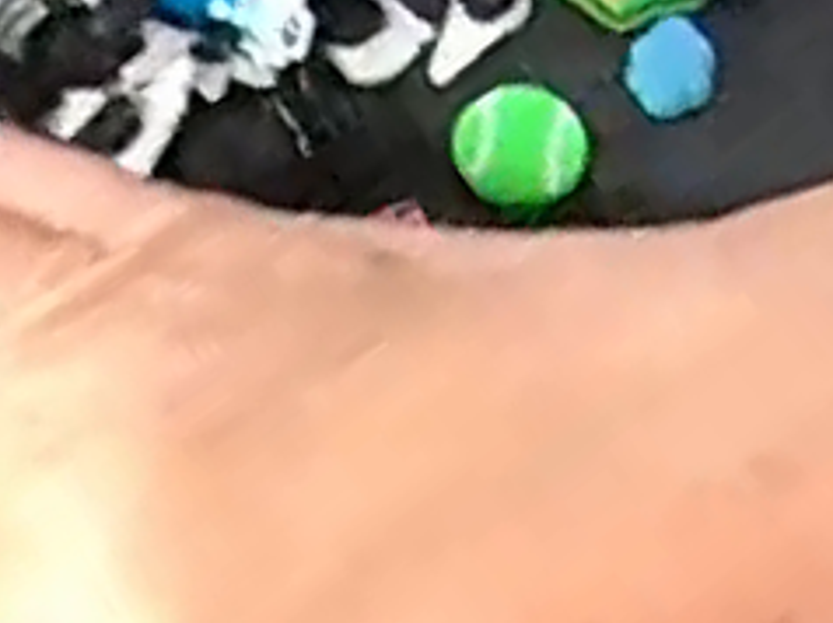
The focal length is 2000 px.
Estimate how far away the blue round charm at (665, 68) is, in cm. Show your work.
Opposite edges: (670, 16), (670, 122)
True size ≈ 2.0 cm
Apparent size = 122 - 16 = 106 px
Depth = focal length · true size / apparent size = 2000 · 2.0 / 106 = 37.7 cm
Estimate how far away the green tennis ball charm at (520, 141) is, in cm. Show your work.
Opposite edges: (449, 149), (592, 149)
True size ≈ 2.6 cm
Apparent size = 592 - 449 = 143 px
Depth = focal length · true size / apparent size = 2000 · 2.6 / 143 = 36.4 cm
